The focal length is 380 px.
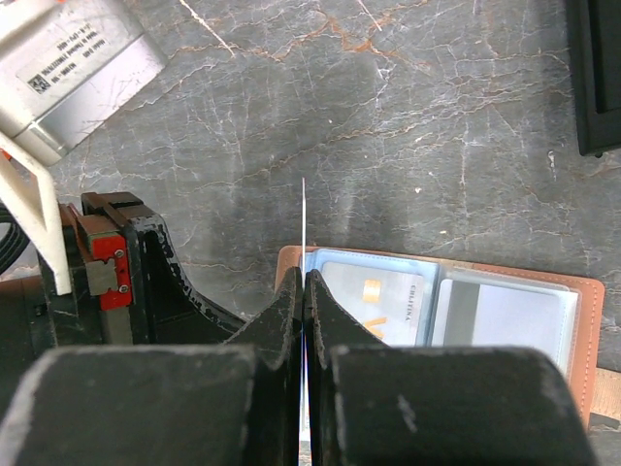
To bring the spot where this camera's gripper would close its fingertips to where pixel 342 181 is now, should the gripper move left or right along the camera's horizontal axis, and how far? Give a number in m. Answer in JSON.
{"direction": "right", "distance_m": 0.021}

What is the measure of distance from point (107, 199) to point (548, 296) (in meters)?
0.201

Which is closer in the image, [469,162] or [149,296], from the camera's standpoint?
[149,296]

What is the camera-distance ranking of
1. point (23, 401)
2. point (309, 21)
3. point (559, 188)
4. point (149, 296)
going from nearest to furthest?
point (23, 401), point (149, 296), point (559, 188), point (309, 21)

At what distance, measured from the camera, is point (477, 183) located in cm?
19.6

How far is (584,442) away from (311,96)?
215 millimetres

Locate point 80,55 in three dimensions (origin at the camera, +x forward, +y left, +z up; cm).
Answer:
(8.8, 5.4, 4.2)

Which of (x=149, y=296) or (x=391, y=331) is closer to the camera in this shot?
(x=149, y=296)

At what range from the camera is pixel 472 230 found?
0.644 ft

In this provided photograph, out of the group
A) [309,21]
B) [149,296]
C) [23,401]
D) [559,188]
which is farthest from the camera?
[309,21]

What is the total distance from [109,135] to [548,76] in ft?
0.871

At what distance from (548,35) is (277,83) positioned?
0.144 metres

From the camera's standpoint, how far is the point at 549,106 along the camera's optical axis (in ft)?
0.618

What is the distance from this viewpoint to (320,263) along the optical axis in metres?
0.214

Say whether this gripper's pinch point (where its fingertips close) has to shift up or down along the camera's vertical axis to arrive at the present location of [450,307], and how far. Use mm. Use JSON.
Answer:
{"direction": "down", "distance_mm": 20}

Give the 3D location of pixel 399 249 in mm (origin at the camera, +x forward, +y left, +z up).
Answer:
(206, -49, -8)

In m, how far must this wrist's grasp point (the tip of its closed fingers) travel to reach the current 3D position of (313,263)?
0.067

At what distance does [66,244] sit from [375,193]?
0.152 metres

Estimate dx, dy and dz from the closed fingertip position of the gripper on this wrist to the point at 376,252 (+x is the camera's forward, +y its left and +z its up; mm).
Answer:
(59, -39, 7)

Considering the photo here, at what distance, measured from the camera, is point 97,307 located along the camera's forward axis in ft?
0.324

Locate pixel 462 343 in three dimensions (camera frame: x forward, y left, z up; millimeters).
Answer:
(196, -79, -56)

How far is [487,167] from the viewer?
19.5cm

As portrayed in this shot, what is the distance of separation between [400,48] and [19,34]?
0.589 feet

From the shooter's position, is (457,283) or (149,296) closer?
(149,296)

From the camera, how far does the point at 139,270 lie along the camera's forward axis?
104 millimetres

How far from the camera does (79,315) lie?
0.096 meters

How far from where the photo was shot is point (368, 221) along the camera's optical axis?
210mm
